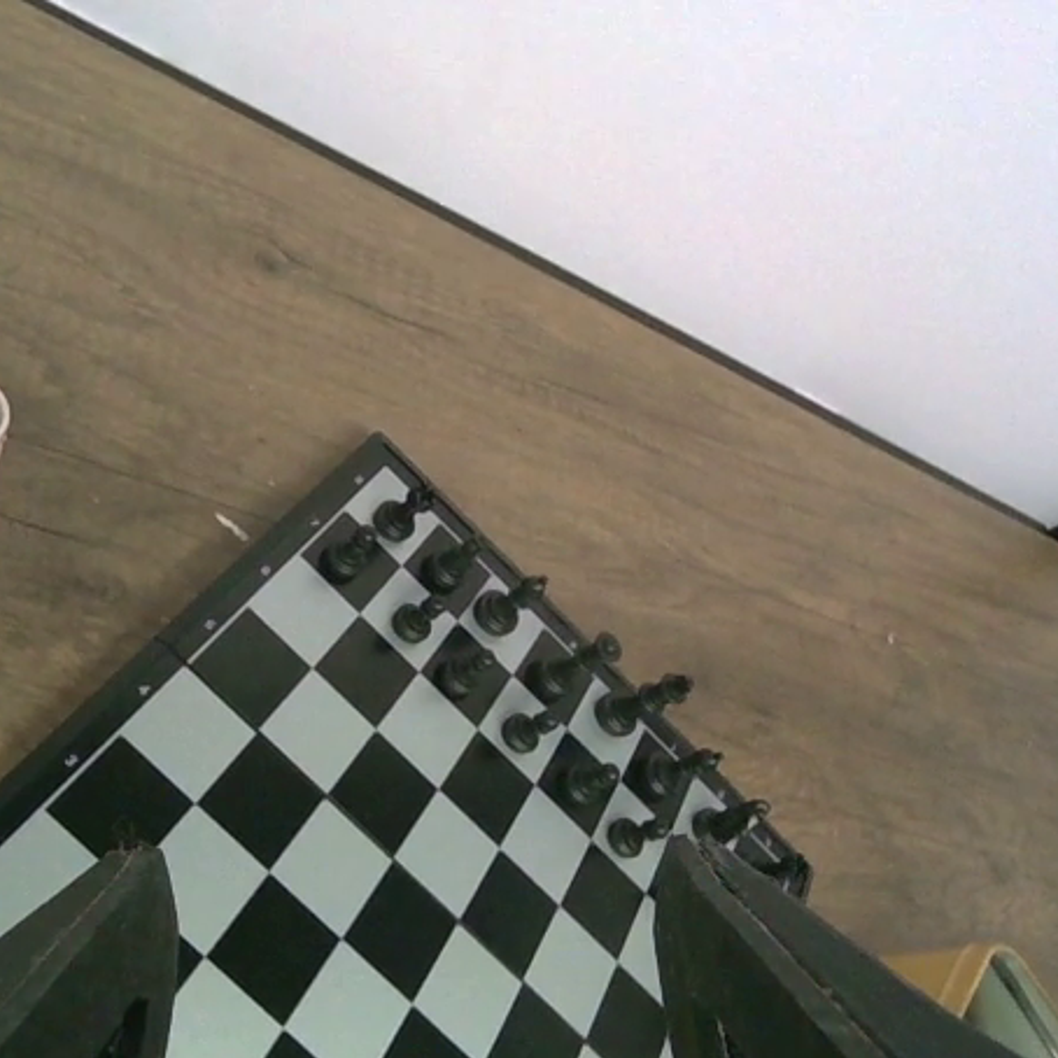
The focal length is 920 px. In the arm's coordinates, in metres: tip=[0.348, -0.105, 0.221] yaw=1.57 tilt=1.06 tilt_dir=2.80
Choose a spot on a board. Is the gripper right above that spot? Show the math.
Board: pixel (415, 930)
Spot straight below the gripper: (34, 1026)
Offset right in the image ≈ 0.112 m
Offset up in the image ≈ 0.031 m
Image right, in the arm's axes = (cos(yaw), sin(yaw)) = (cos(1.57), sin(1.57)) = (0.001, 1.000)
Image up, in the arm's axes = (-sin(yaw), cos(yaw)) = (-1.000, 0.001)
Move = offset right × image right + offset up × image up = 0.112 × (0.001, 1.000) + 0.031 × (-1.000, 0.001) = (-0.031, 0.112) m
New position = tip + move = (0.348, -0.105) + (-0.031, 0.112) = (0.317, 0.007) m
Length of the move = √((-0.031)² + 0.112²) = 0.116 m
Lined up (within 0.02 m)? 0.116 ≥ 0.02, so no
